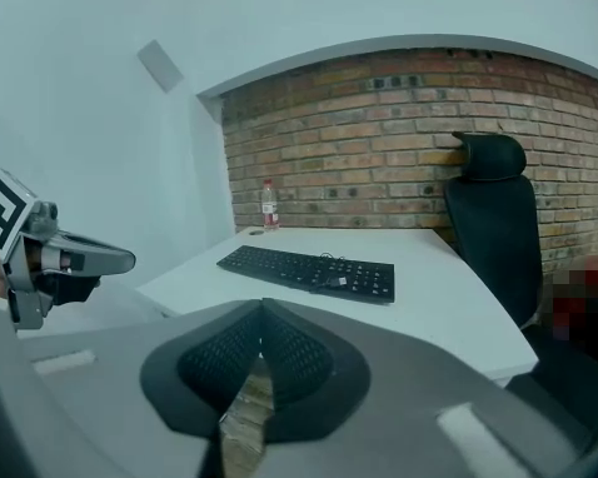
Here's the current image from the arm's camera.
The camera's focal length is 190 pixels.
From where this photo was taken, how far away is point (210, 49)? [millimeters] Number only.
505

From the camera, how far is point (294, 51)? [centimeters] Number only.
46.4

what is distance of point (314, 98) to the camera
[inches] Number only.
25.0

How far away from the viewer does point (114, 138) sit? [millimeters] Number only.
422

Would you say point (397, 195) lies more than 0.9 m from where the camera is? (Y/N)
N

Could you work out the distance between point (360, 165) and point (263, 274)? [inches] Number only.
21.2

